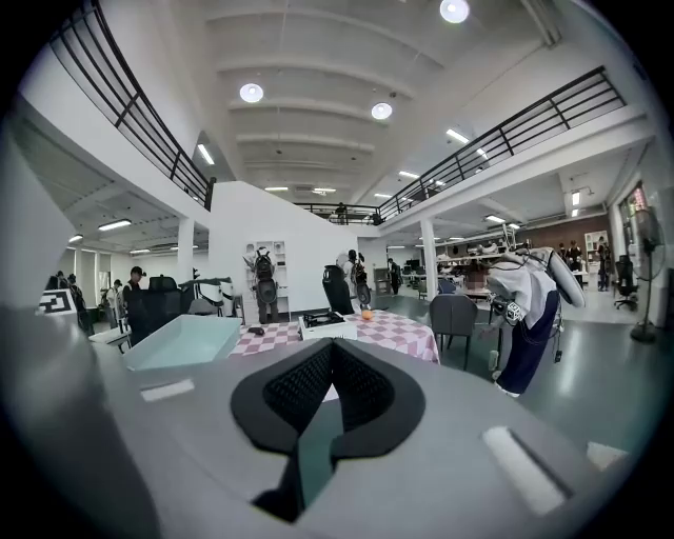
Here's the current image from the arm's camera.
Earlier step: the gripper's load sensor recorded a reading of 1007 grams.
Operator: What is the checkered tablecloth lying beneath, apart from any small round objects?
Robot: A white stove-like appliance
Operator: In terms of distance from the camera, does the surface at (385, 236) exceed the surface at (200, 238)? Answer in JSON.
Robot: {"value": true}
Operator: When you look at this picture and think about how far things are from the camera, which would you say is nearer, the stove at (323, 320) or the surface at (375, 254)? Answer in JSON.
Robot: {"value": "stove at (323, 320)"}
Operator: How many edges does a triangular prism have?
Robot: Nine edges
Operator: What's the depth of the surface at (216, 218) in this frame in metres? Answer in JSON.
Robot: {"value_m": 3.55}
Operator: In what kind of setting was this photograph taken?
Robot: It was taken in a large indoor workspace with a high white ceiling and railed upper balconies.
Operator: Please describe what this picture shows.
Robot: A wide-angle view past a dark gripper shows a spacious room with a table covered in a checkered cloth, a pale blue-green bin, chairs and several people in the background.
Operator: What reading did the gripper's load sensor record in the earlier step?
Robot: The load sensor recorded a reading of 1007 grams.
